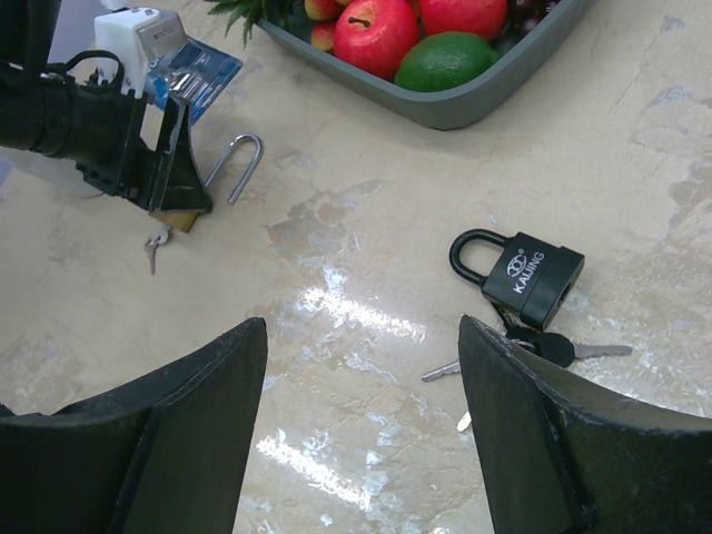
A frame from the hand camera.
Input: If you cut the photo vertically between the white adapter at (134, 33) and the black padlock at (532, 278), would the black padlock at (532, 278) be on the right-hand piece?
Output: Yes
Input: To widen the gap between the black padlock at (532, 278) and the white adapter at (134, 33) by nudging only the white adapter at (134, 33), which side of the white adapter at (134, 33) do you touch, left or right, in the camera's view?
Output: Right
